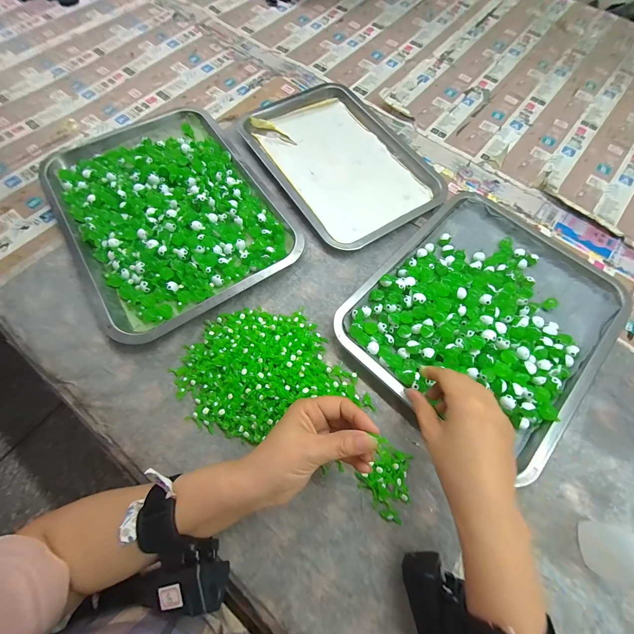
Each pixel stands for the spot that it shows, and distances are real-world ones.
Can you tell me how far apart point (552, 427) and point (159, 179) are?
578 mm

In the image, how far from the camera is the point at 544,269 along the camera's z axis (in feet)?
1.300

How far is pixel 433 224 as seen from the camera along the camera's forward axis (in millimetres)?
403

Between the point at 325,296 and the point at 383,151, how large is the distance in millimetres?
279

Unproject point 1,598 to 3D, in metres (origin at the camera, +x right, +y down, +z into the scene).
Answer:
(-0.209, 0.187, 0.191)

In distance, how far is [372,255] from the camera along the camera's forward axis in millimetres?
401

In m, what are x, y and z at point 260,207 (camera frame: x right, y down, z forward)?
(-0.081, -0.157, 0.414)

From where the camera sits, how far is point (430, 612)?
0.228 m

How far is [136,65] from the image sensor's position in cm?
53.3

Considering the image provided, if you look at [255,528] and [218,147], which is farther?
[218,147]

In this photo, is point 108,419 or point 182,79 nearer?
point 108,419

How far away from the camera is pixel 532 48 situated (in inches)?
22.73

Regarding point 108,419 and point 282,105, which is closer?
point 108,419

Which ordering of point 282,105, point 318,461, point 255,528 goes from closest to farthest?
point 318,461
point 255,528
point 282,105

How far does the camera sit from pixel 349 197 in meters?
0.444

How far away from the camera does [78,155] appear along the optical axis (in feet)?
1.401

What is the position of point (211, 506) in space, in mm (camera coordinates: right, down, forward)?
(-85, 152, 232)

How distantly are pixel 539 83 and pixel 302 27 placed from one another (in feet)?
1.568

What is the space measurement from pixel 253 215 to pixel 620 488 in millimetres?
524

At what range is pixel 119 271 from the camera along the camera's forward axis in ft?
1.210

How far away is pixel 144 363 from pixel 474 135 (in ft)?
2.007

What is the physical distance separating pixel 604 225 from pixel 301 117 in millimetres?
496

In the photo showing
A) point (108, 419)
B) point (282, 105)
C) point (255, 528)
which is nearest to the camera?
point (255, 528)
